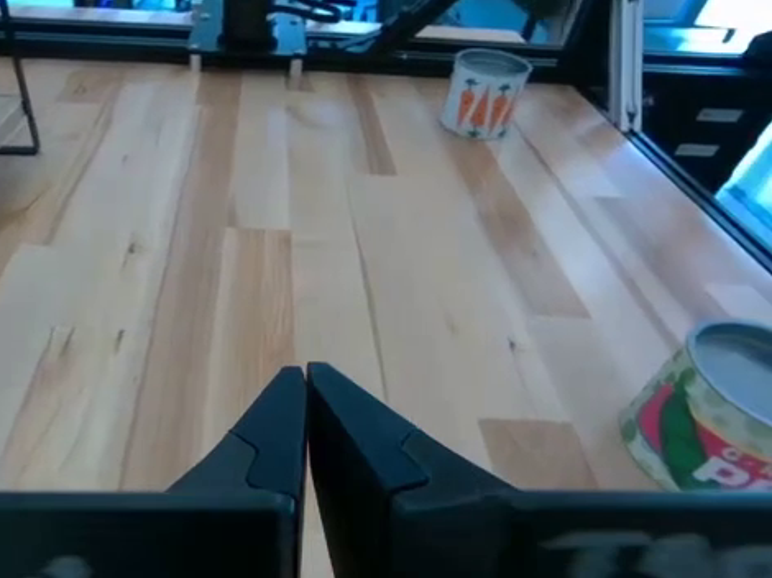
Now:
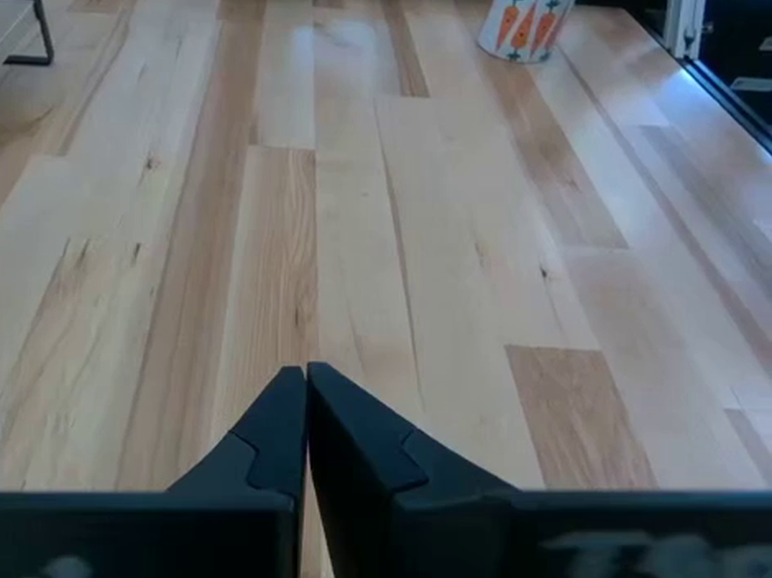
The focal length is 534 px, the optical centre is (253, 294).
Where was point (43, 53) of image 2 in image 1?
[30, 143]
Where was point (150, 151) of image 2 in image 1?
[132, 237]
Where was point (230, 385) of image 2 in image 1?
hidden
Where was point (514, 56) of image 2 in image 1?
[475, 134]
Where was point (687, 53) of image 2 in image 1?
[631, 126]
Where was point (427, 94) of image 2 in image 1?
[395, 172]
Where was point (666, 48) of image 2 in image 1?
[612, 122]
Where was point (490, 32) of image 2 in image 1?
[450, 112]
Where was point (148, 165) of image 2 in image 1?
[131, 250]
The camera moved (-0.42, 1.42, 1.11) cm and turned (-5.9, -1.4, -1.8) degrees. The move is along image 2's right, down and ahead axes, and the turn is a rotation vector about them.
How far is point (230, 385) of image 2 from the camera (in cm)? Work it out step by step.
In image 1: hidden, so can't triangulate
Estimated depth ≈ 22.2 cm
